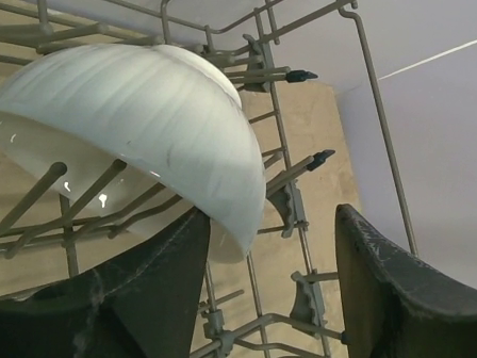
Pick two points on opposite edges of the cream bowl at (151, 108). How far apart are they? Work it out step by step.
Physical size: about 9.7 cm
Opposite edges: (9, 79), (264, 181)
Apparent size = sqrt((264 - 9)^2 + (181 - 79)^2) = 275 px
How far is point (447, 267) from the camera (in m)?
0.572
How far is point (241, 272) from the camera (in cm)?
35.9
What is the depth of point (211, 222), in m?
0.144
